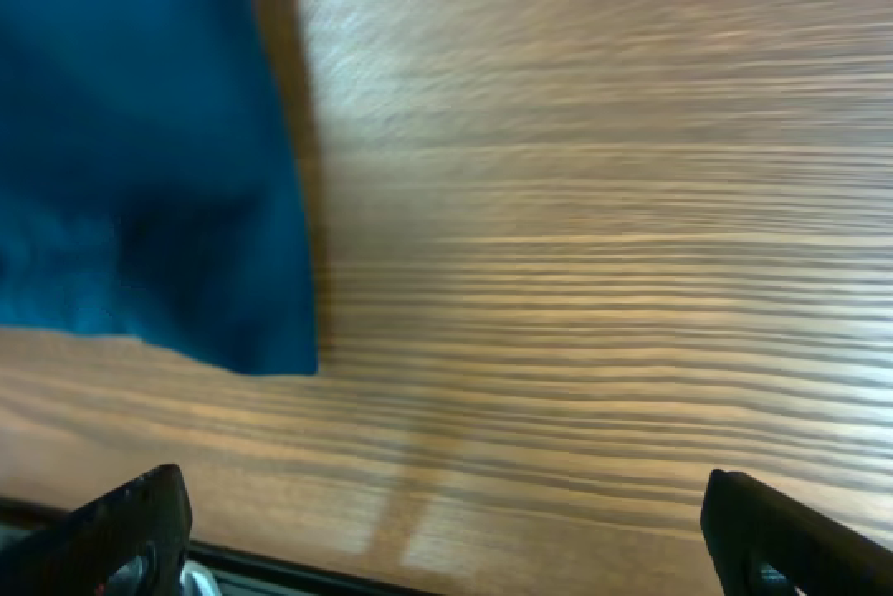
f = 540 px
**Question:** Identify whether the dull-blue garment at (119,216) is left or right of the gripper in the image.
**Answer:** left

**Question:** Tell me how much farther the gripper must advance to line up with the dull-blue garment at (119,216). Answer in mm. Digits only.
**Answer:** 191

